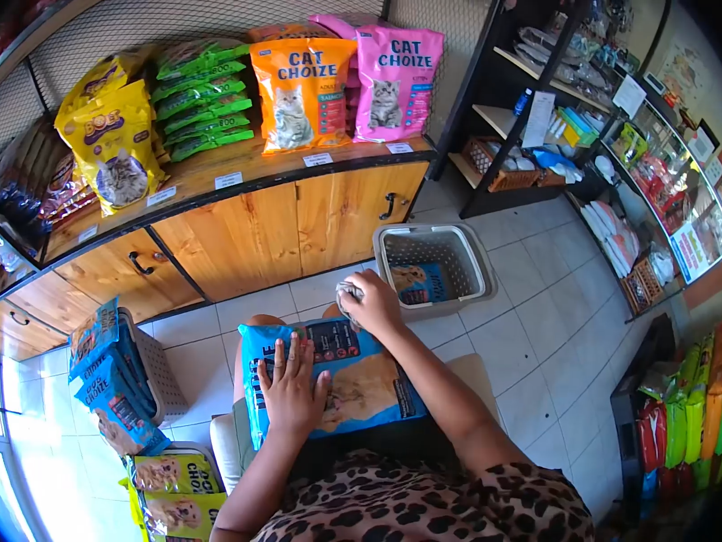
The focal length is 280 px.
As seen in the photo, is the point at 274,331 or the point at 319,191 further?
the point at 319,191

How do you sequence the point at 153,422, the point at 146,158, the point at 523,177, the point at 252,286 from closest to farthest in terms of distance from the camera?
the point at 146,158 < the point at 153,422 < the point at 252,286 < the point at 523,177

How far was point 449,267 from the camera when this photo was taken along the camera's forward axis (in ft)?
3.597

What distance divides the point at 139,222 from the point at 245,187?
0.258 metres

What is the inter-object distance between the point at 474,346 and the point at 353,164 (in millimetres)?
819

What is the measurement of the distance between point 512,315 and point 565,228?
2.607 feet

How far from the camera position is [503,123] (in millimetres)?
969

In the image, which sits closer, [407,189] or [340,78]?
[340,78]

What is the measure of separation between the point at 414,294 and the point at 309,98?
2.325 feet

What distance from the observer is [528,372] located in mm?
976

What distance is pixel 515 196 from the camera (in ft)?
4.238

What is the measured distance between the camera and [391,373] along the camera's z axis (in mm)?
430

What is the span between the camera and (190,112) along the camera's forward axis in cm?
43.6

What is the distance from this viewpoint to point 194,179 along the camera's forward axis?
51.1cm

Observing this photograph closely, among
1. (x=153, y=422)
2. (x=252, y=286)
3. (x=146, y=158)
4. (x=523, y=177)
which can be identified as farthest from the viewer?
(x=523, y=177)

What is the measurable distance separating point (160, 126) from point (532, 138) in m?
1.164

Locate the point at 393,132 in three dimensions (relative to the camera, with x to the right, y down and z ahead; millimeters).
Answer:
(80, -332, 602)

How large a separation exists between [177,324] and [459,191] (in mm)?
1433

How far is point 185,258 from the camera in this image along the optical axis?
64.4 centimetres

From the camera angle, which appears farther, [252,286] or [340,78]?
[252,286]

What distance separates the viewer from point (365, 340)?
1.462 ft

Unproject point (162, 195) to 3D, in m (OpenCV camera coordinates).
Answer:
(-0.429, -0.166, 0.471)

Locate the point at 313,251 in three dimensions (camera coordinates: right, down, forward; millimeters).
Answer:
(-154, -63, 889)
